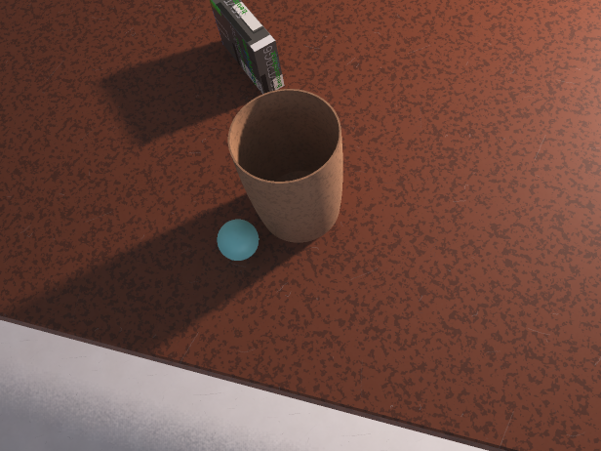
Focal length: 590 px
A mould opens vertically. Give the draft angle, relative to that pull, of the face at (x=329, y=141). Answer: 2°
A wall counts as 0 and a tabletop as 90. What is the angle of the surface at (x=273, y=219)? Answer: 4°
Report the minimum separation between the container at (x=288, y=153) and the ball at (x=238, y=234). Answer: 1.0 centimeters
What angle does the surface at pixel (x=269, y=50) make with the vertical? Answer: 1°
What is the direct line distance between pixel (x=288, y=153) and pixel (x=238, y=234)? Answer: 10.0 centimeters
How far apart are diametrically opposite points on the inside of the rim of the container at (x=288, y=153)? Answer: 9.1 centimeters
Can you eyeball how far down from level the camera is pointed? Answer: 63°
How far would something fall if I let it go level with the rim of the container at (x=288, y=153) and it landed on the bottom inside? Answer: 12.1 centimeters
